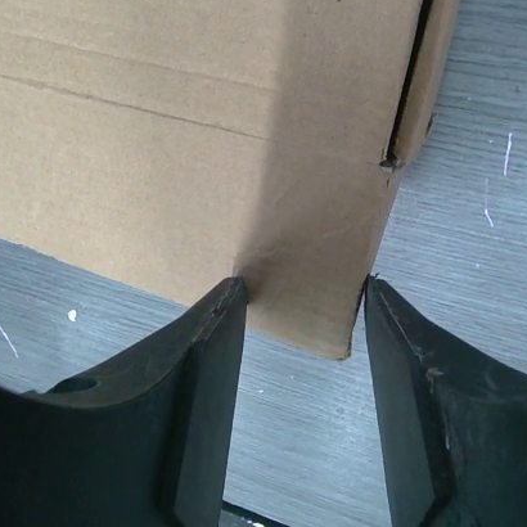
<question>Where along the depth axis is the box at pixel (161, 77), counting from the camera?
Options: 7.6 cm | 13.8 cm</question>
<answer>13.8 cm</answer>
<question>How big is the sideways gap from the hand to the box at pixel (161, 77), and which way?
Options: right by 3.8 cm | left by 3.8 cm</question>
<answer>left by 3.8 cm</answer>
